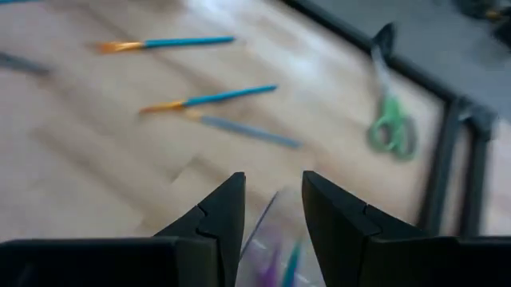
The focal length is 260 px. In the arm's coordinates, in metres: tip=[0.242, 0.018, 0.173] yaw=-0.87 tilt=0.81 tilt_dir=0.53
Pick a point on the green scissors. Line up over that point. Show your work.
Green scissors: at (393, 131)
Spot straight below the gripper: (233, 233)
Offset right in the image: about 0.229 m
Offset up in the image: about 0.146 m
Image right, in the arm's axes = (cos(yaw), sin(yaw)) = (cos(-0.87), sin(-0.87)) = (0.645, -0.764)
Image up, in the arm's axes = (-sin(yaw), cos(yaw)) = (0.764, 0.645)
Move = offset right * image right + offset up * image up = 0.229 * (0.645, -0.764) + 0.146 * (0.764, 0.645) = (0.259, -0.081) m
Target = tip + move = (0.242, 0.018) + (0.259, -0.081) = (0.501, -0.063) m
Distance to move = sqrt(0.259^2 + (-0.081)^2) = 0.271 m
Already lined up (within 0.02 m)? 0.271 >= 0.02, so no
